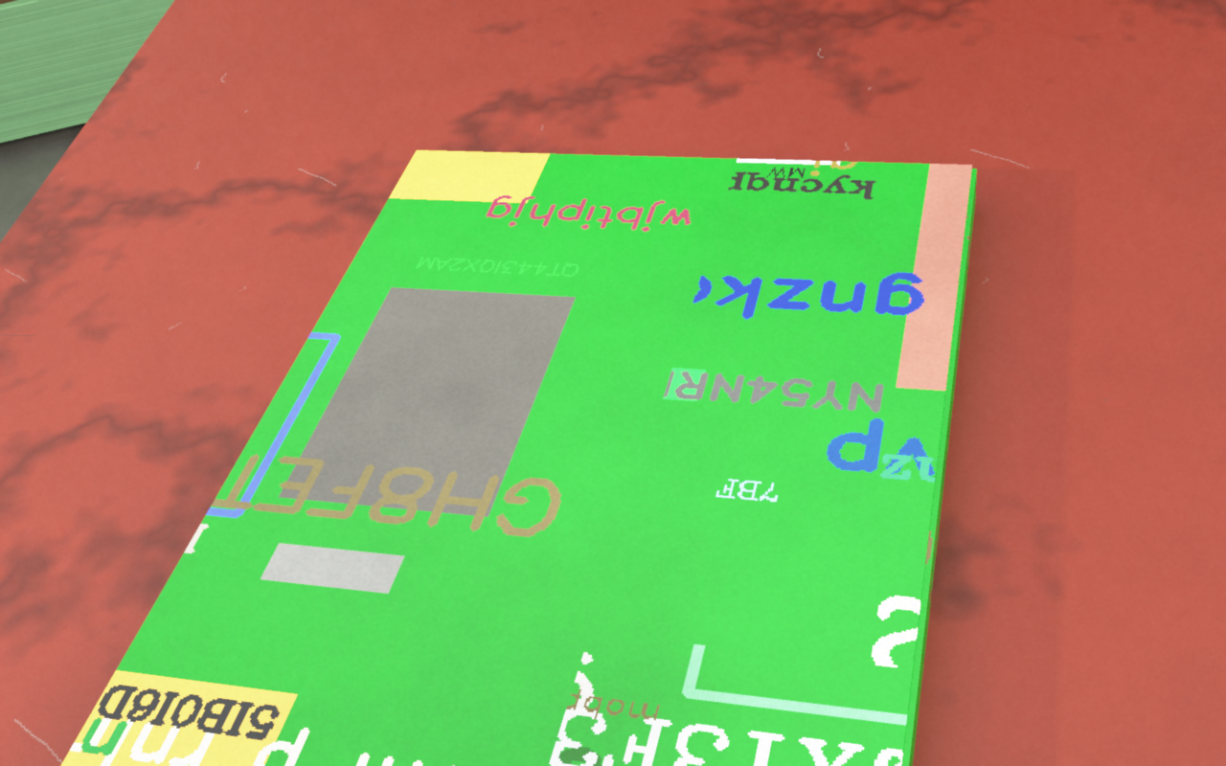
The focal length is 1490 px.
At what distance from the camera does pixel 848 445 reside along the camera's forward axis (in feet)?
0.869

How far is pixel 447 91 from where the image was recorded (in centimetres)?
39.3

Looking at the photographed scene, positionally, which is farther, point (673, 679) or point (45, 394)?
point (45, 394)

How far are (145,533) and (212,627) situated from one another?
41 mm

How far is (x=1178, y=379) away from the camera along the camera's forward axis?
0.280 meters

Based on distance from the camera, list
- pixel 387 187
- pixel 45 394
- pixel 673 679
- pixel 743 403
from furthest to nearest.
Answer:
1. pixel 387 187
2. pixel 45 394
3. pixel 743 403
4. pixel 673 679

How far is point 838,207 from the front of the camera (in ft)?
1.041

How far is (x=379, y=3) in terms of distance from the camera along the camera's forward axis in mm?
436

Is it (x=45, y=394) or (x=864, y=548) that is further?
(x=45, y=394)

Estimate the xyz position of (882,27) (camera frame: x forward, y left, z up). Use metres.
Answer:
(0.388, -0.070, 0.093)

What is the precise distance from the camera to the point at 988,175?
0.335 meters

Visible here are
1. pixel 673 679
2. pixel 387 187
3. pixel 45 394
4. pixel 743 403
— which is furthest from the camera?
pixel 387 187

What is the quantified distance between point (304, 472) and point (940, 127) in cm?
17.1

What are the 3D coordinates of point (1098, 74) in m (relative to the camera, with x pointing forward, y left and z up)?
(0.359, -0.117, 0.074)

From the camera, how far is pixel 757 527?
254mm

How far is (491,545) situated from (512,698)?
0.033 meters

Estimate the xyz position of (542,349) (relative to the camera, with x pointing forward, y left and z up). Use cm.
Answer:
(29.5, 1.4, 0.7)

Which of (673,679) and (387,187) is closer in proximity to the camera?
(673,679)

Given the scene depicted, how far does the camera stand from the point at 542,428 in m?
0.279

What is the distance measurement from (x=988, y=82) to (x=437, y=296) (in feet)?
0.486

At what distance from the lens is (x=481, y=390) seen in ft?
0.948

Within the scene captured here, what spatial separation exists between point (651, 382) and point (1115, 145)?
130mm

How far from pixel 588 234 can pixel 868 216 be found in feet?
0.196
